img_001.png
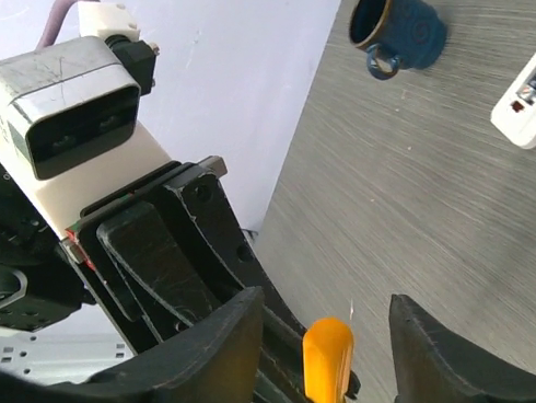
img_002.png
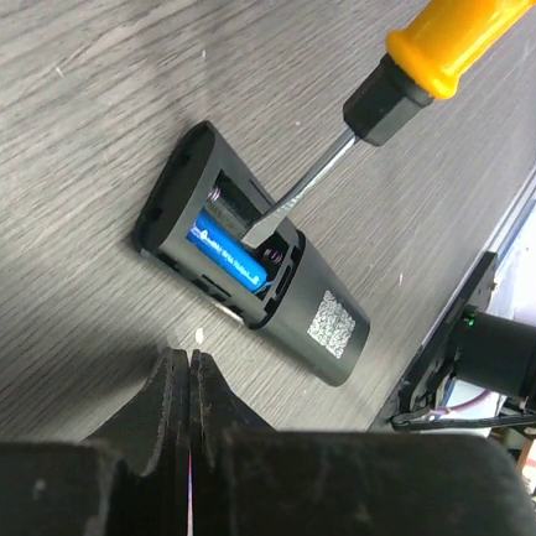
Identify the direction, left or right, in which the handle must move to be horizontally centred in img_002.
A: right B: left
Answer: B
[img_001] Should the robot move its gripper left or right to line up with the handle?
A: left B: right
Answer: B
